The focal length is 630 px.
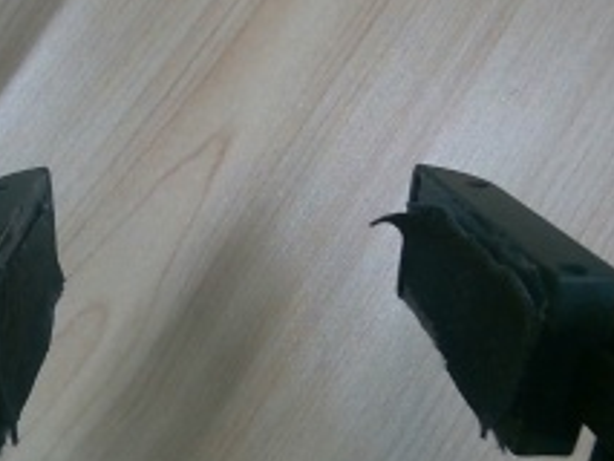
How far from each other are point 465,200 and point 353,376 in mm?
66

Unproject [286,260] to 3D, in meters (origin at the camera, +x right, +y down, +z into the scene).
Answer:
(-0.005, 0.007, 0.148)

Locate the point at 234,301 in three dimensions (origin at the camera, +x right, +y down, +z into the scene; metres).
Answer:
(-0.017, 0.016, 0.145)

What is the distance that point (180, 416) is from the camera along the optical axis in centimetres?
14.0

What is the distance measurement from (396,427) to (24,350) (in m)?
0.10

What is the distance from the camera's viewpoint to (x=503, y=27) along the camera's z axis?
0.17m

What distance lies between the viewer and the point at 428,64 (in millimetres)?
160

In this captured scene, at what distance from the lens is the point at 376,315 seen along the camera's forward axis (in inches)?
5.98

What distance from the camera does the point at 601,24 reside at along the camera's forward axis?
0.17 meters

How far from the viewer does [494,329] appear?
0.286 ft

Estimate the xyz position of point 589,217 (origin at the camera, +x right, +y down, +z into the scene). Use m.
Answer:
(0.066, -0.003, 0.165)

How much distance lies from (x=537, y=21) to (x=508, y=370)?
11.2 cm

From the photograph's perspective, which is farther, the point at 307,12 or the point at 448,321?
the point at 307,12

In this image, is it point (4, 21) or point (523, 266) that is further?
point (4, 21)

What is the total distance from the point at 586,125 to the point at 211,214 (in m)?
0.09

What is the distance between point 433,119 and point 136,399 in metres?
0.10

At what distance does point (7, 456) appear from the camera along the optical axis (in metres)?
0.13

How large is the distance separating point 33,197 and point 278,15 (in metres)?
0.09

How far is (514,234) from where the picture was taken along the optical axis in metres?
0.09

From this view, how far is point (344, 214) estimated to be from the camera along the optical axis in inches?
5.99

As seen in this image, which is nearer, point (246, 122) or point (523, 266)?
point (523, 266)
